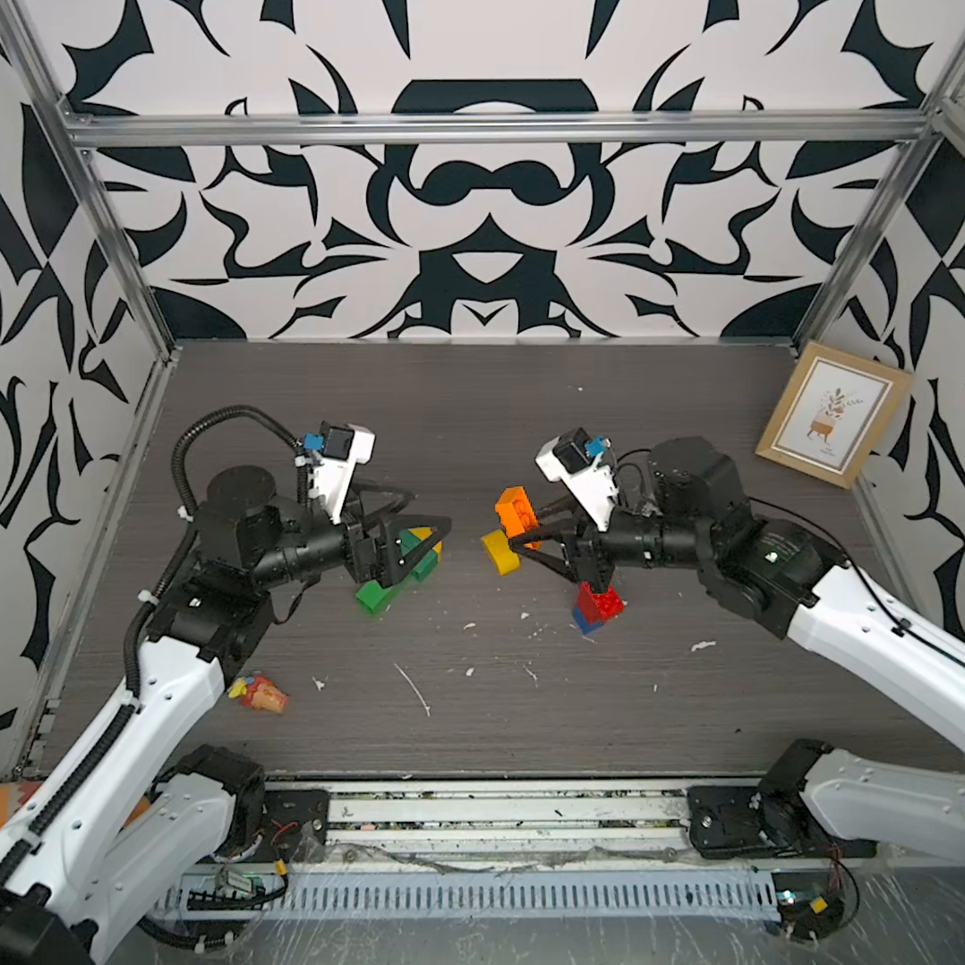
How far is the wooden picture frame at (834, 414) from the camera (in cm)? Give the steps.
Actual size ≈ 18.7 cm
Endpoints: (811, 471), (856, 356)
Size in the image = √((856 - 811)² + (471 - 356)²) = 123 px
Focal length ≈ 680 px
Depth = focal length · actual size / size in the image = 680 · 18.7 / 123 = 103.4 cm
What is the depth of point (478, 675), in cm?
86.7
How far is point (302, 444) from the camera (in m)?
0.626
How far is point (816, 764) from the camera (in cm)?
65.5
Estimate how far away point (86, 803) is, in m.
0.437
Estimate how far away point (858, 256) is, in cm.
109.4
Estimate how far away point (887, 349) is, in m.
1.048
